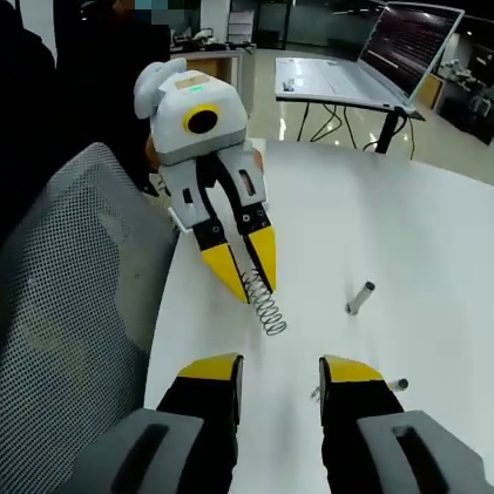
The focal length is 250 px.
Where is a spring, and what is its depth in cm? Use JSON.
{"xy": [259, 297], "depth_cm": 18.3}
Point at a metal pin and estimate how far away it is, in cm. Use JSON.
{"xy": [369, 286], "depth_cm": 23.6}
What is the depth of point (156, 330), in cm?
24.6
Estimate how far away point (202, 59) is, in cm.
146.8
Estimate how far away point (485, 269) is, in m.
0.338
